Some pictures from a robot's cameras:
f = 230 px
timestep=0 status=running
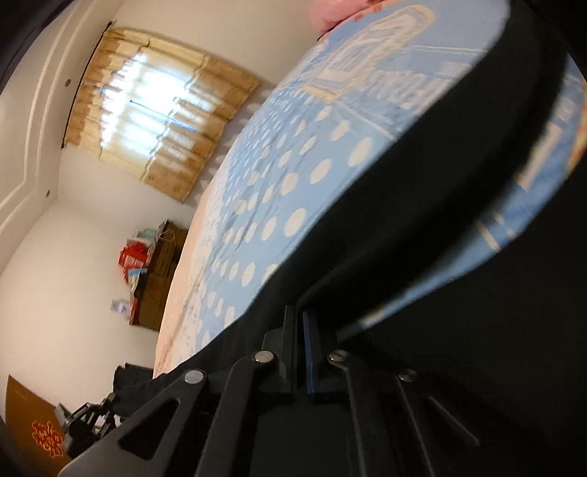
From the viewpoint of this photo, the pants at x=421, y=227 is 4in away.
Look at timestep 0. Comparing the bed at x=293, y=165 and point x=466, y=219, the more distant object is the bed at x=293, y=165.
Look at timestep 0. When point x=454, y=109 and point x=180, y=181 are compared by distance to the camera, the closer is point x=454, y=109.
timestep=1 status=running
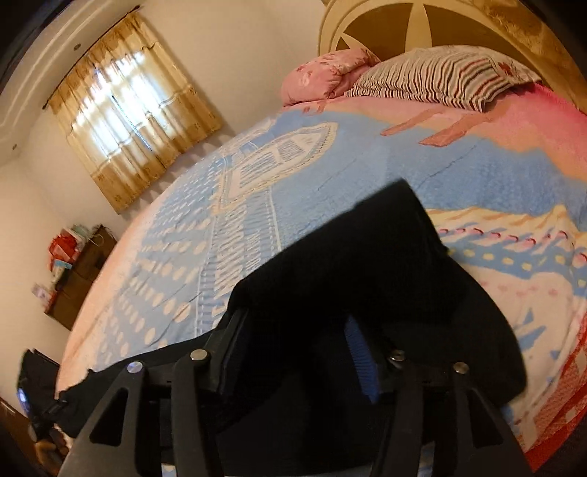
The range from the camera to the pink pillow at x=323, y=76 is 29in.
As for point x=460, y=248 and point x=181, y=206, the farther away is point x=181, y=206.
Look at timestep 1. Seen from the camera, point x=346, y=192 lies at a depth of 10in.
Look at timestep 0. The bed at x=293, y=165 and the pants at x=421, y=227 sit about 9in from each other.
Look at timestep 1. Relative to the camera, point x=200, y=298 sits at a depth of 10in.
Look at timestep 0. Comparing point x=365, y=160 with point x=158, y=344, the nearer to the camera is point x=365, y=160.
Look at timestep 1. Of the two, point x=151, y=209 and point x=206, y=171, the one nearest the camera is point x=206, y=171.
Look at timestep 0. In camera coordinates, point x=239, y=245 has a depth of 13in.
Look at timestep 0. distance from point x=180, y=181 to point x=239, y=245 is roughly 86in
